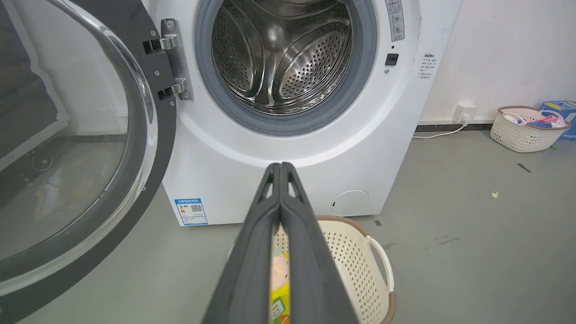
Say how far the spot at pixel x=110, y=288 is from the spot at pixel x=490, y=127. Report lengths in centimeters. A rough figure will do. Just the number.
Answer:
178
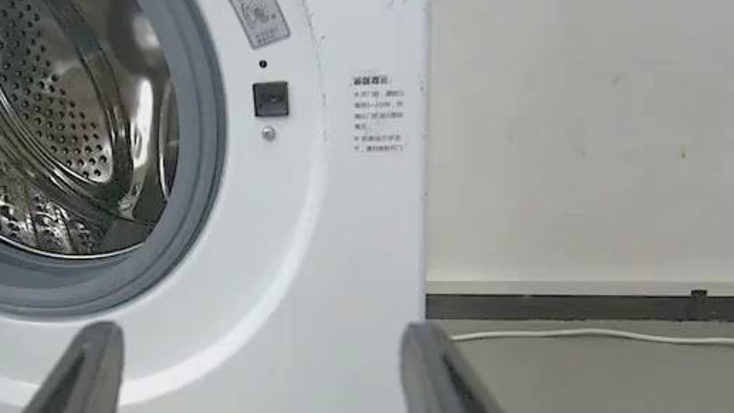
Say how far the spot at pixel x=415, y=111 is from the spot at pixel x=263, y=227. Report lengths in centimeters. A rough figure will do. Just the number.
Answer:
13
